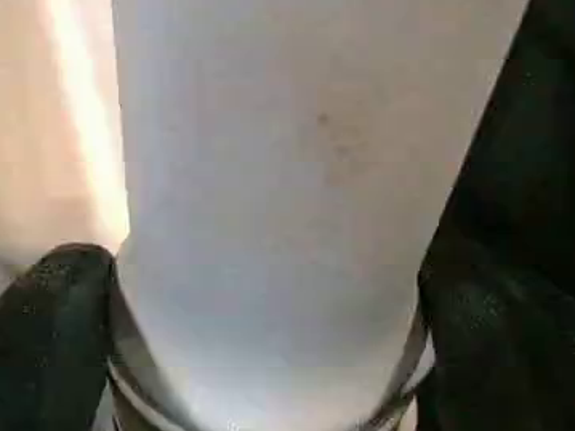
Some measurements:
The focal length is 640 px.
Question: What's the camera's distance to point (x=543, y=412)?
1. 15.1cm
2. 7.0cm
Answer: 2.

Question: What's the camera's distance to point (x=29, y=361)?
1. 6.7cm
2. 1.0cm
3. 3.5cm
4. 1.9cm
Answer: 1.

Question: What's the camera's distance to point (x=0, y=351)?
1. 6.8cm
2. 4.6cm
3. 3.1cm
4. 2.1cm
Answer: 1.

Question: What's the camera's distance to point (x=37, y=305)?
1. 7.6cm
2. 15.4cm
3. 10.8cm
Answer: 1.

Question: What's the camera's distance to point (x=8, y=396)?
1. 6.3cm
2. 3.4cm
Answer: 1.

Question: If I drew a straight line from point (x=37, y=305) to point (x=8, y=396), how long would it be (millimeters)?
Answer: 16mm

